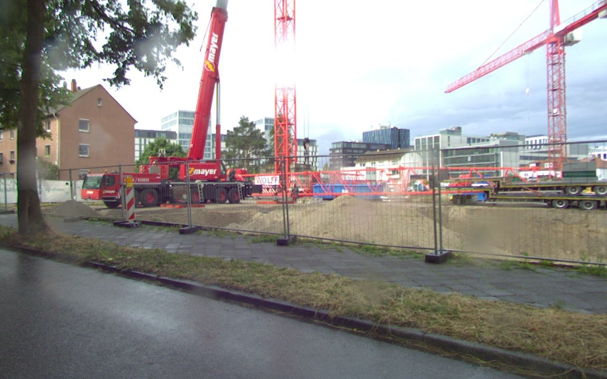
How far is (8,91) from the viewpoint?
1906cm

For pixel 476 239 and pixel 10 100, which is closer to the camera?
pixel 10 100

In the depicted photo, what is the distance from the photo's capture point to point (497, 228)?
29.2m

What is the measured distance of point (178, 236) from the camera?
11594 millimetres

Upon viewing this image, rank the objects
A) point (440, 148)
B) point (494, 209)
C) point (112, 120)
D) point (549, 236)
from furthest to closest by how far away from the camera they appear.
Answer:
point (112, 120) > point (494, 209) > point (549, 236) > point (440, 148)

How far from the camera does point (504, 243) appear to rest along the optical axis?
92.0 feet

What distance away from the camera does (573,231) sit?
27.6 m

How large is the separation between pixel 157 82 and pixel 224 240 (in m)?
5.92

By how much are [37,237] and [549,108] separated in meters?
89.2

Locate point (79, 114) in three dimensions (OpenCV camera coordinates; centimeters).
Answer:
(-2466, -812, 4542)

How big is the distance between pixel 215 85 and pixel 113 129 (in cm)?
1806

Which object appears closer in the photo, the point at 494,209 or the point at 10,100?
the point at 10,100

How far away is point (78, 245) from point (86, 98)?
4264 centimetres

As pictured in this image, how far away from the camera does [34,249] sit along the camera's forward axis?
9.35 meters

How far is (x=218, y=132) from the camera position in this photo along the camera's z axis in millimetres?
38210

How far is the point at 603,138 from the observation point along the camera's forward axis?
6.87 m

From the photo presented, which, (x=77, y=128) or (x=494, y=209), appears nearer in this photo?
(x=494, y=209)

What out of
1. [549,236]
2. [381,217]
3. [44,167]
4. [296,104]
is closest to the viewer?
[381,217]

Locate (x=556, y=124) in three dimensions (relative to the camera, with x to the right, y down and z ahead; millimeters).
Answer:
(44078, -11207, 82464)

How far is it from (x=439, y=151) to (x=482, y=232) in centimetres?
2310

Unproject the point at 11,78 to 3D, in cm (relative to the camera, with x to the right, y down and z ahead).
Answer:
(-1341, -498, 1851)

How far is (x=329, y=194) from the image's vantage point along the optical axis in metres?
45.0

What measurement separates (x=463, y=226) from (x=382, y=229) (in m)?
9.91
